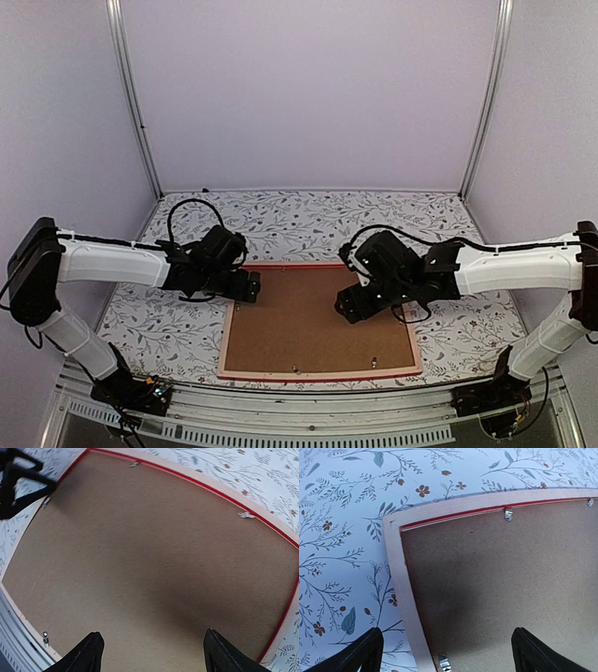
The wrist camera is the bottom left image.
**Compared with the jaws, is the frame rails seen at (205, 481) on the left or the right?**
Right

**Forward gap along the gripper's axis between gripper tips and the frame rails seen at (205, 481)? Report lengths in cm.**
About 15cm

